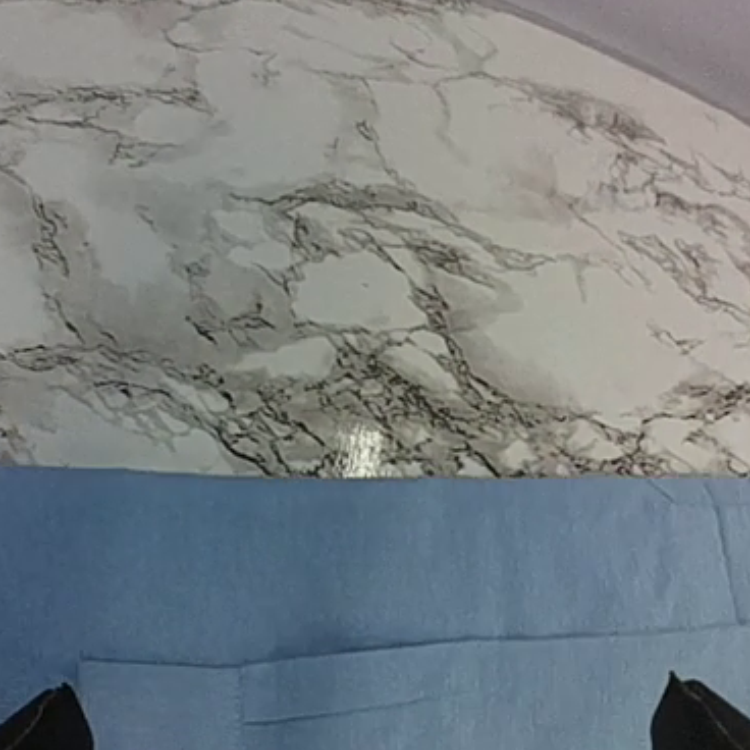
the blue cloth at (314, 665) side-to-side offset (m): 0.020 to the left
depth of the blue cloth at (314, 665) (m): 0.236
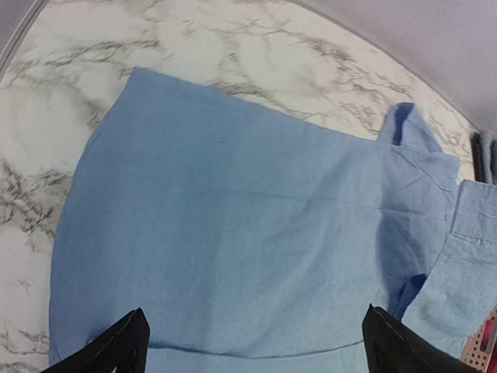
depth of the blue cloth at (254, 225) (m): 0.247
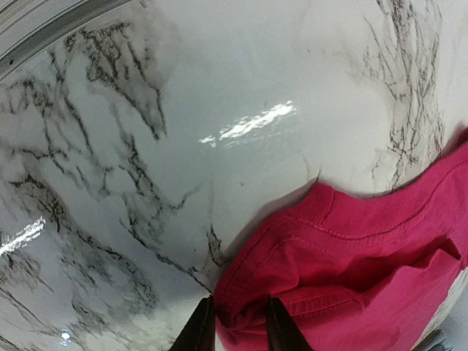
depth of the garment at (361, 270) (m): 0.126
